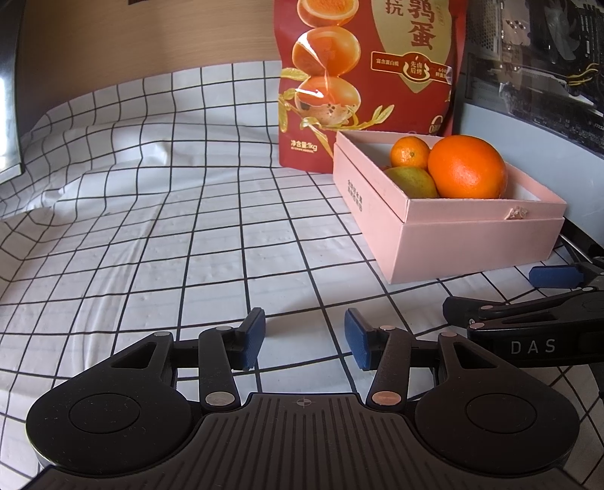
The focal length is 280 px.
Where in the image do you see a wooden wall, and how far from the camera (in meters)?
[150,34], 0.285 meters

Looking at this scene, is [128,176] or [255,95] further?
[255,95]

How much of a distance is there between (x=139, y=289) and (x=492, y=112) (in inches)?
17.94

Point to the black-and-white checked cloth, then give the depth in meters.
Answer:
(170, 225), 0.268 meters

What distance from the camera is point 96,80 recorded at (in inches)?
11.69

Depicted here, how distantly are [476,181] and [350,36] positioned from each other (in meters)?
0.231

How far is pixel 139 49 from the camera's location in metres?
0.295

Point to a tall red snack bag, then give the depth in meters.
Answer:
(362, 78), 0.295 meters

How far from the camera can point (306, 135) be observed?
14.05 inches

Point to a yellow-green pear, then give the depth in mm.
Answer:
(411, 183), 215 mm

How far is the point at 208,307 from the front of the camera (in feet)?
0.592

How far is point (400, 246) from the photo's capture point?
0.176 meters

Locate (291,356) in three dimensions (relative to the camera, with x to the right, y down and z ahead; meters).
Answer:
(-0.006, 0.060, 0.151)

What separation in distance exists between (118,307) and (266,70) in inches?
14.57

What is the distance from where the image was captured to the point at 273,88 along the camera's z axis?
0.376 m

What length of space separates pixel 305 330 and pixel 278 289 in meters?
0.040

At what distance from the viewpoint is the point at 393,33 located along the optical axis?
0.259 m

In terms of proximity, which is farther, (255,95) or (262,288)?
(255,95)

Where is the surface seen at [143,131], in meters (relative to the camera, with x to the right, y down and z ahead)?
(-0.219, -0.162, 0.322)

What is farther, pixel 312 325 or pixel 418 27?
pixel 418 27

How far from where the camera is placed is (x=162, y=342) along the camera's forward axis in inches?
3.10
